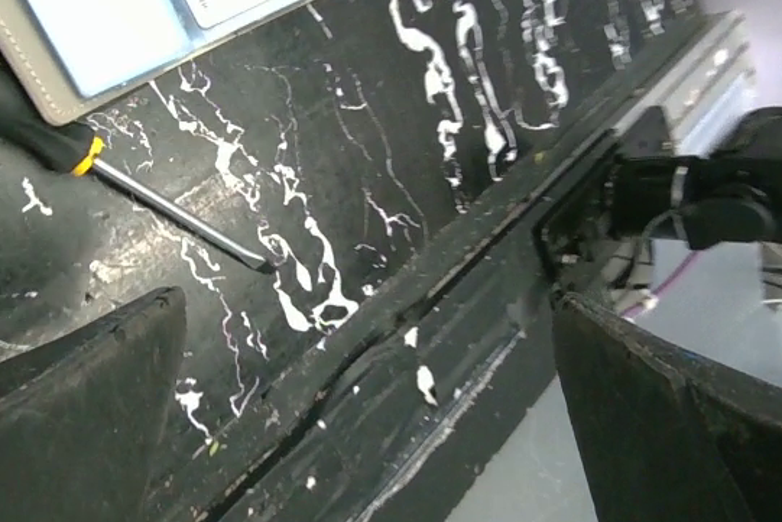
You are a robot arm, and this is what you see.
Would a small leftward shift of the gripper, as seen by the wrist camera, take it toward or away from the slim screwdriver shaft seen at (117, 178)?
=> Toward.
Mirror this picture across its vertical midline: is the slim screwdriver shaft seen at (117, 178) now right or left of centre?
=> Right.
